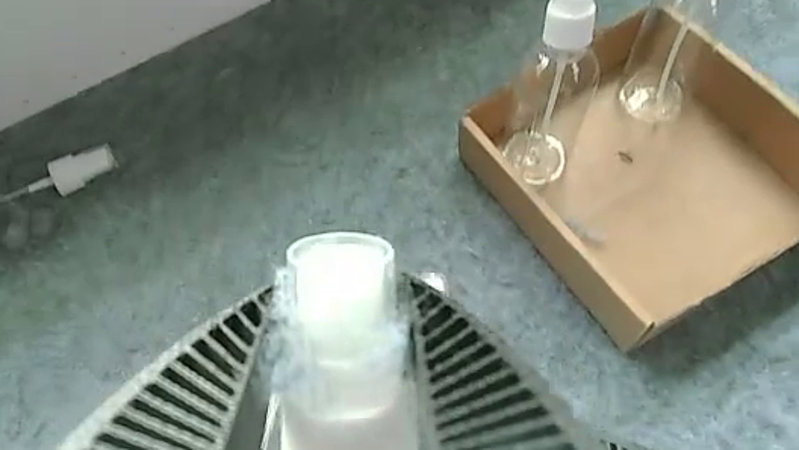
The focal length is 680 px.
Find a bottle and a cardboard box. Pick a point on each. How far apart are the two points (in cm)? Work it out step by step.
Bottle: at (660, 62), depth ~ 39.8 cm
Cardboard box: at (660, 215), depth ~ 40.0 cm
Gap across the image ~ 8.9 cm
Depth gap = 40.0 - 39.8 = 0.2 cm
Total distance = sqrt(gap across the image**2 + depth gap**2) = sqrt(8.9**2 + 0.2**2) = 8.9 cm
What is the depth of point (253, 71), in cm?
48.3
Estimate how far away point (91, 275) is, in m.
0.418
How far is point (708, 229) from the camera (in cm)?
39.3
